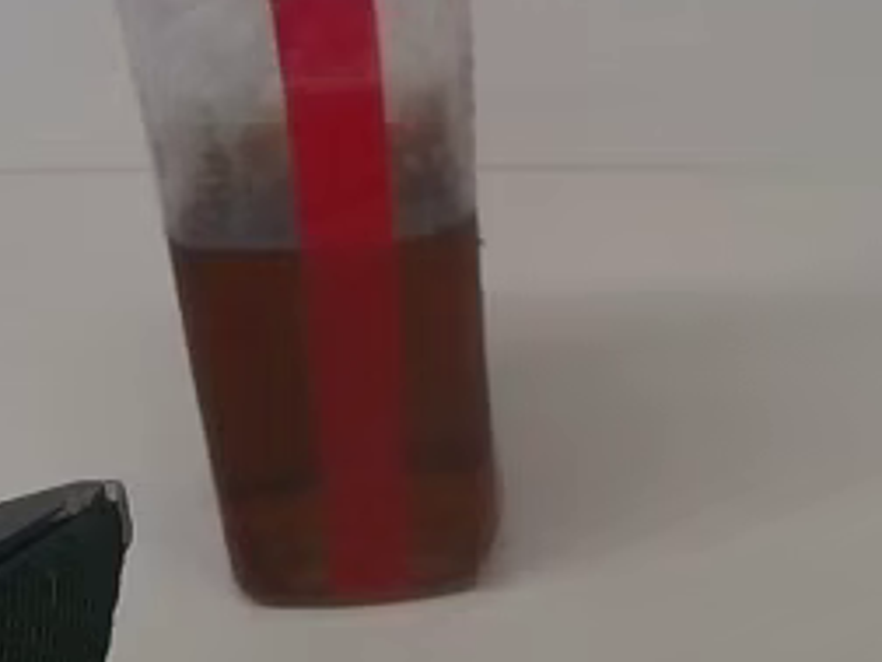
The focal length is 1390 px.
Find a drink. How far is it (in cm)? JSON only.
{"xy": [337, 404], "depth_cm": 19.6}
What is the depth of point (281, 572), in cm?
20.9
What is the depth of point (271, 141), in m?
0.180
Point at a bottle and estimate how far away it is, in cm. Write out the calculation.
Location: (306, 85)
Edges: (134, 89), (470, 73)
Size in pixels = √((470 − 134)² + (89 − 73)²) = 336 px
Physical size ≈ 4.4 cm
Depth = focal length × physical size / size in pixels = 1390 × 4.4 / 336 = 18.2 cm
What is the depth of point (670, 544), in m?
0.222
